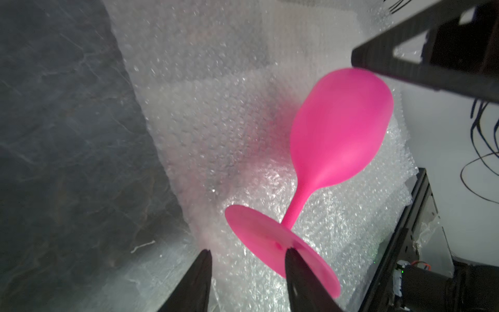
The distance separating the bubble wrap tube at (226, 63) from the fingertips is 15.1 cm.
